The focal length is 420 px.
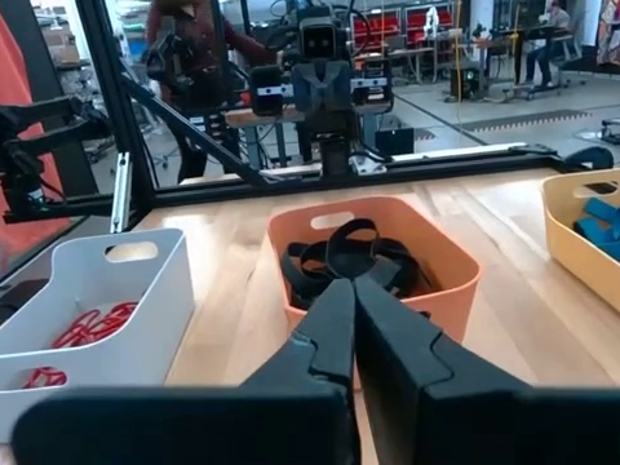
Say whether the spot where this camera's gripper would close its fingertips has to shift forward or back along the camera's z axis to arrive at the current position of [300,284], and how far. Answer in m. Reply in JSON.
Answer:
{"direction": "forward", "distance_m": 0.260}

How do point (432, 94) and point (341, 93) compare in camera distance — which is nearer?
point (341, 93)

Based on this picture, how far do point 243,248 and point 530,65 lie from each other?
5850mm

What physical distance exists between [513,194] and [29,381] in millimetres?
628

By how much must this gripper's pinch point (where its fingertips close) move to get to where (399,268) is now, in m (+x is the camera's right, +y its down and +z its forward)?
(0.064, 0.011, 0.239)

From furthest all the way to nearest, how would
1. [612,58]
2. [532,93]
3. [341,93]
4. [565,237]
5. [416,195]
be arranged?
1. [532,93]
2. [612,58]
3. [416,195]
4. [341,93]
5. [565,237]

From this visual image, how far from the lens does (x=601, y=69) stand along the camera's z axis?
4.989 meters

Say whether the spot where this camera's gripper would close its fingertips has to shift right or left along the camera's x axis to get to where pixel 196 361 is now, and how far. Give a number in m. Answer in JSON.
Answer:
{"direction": "left", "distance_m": 0.107}

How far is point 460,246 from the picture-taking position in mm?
327

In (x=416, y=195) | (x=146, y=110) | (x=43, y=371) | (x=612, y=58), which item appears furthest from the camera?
(x=612, y=58)

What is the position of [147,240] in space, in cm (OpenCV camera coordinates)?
(-16.9, 0.9, 43.7)

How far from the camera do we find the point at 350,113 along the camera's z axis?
0.688 metres

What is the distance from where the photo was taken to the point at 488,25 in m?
4.999

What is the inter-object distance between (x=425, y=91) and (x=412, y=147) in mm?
3473

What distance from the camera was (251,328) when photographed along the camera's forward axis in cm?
39.6

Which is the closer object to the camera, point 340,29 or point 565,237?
point 565,237

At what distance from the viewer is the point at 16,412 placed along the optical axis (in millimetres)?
280

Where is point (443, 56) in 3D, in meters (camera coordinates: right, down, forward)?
(1.632, -2.154, 5.136)

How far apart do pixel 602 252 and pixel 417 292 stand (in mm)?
155

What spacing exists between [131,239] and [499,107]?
5.691 m

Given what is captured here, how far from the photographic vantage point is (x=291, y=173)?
2.646 ft

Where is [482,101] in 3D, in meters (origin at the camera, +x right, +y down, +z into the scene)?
(2.260, -1.719, 5.517)

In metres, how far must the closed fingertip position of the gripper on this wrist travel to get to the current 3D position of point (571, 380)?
0.271

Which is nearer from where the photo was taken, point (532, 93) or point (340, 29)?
point (340, 29)

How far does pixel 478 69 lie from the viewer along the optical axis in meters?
5.296

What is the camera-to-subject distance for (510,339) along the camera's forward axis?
0.343 m

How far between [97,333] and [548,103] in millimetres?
5814
